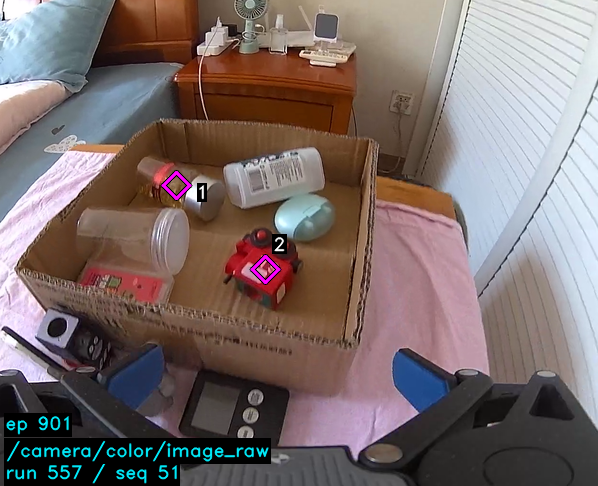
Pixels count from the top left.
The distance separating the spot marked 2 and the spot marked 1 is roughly 12.6 centimetres.
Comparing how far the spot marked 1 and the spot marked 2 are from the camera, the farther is the spot marked 1.
